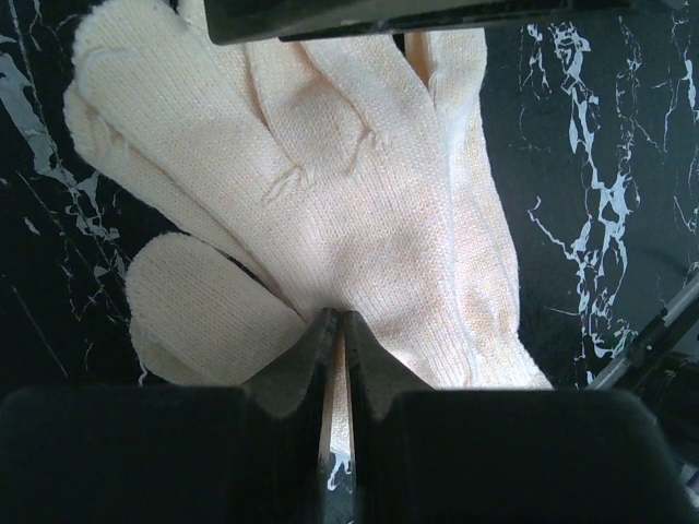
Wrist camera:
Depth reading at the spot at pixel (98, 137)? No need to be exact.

111 mm

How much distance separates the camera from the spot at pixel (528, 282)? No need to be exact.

208 mm

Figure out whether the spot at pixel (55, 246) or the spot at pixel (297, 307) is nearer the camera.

the spot at pixel (55, 246)

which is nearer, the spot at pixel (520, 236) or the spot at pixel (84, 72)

the spot at pixel (84, 72)

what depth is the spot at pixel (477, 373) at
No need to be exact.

161 mm

